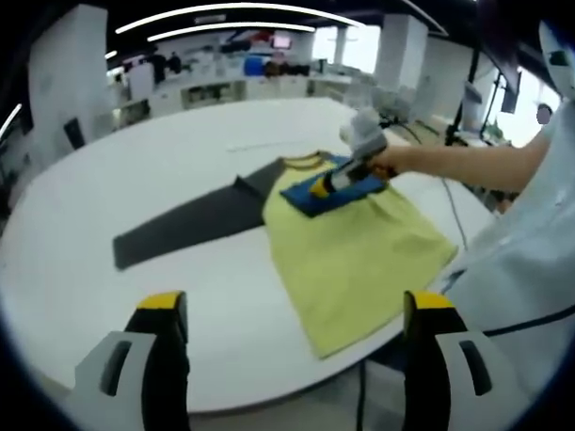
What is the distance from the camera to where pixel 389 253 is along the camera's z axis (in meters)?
0.318

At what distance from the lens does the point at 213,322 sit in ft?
0.750

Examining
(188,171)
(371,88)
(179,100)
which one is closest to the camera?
(188,171)

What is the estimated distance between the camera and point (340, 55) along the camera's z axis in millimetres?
4179

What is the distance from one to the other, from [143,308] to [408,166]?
363 millimetres

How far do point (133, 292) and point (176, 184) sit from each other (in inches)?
10.91

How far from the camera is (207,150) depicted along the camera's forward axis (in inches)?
21.66

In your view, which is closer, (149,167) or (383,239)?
(383,239)

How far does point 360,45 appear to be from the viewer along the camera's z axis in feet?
11.561

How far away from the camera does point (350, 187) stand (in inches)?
17.43

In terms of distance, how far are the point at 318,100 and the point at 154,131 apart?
0.948m

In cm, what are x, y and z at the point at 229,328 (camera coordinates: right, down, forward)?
(-7.8, 15.0, 22.5)

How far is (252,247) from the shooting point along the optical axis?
1.056 feet

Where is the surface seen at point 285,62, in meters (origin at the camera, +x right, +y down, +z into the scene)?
(-0.041, -1.944, 2.004)

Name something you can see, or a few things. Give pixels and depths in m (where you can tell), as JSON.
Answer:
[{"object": "garment", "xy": [357, 247], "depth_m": 0.328}, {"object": "dark grey sleeve", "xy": [187, 224], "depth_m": 0.345}, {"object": "plain white table", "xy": [98, 271]}]

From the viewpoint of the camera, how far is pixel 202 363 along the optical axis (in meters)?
0.185

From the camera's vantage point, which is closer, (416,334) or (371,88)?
(416,334)

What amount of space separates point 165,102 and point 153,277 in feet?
7.445
